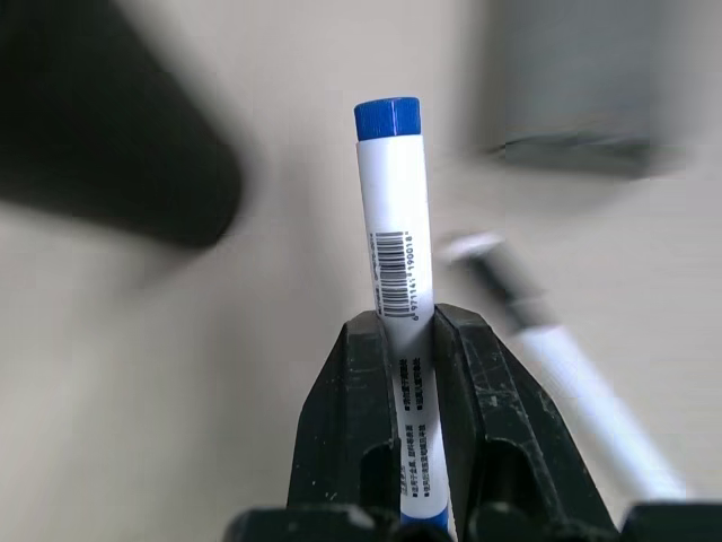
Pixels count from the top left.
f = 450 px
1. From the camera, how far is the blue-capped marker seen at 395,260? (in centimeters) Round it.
About 9 centimeters from the camera.
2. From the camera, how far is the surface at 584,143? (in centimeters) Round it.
About 15 centimeters from the camera.
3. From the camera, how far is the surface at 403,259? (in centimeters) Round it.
About 9 centimeters from the camera.
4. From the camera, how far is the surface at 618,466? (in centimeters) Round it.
About 16 centimeters from the camera.
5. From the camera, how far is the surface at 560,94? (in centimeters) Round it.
About 15 centimeters from the camera.
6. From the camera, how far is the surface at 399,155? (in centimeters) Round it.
About 9 centimeters from the camera.
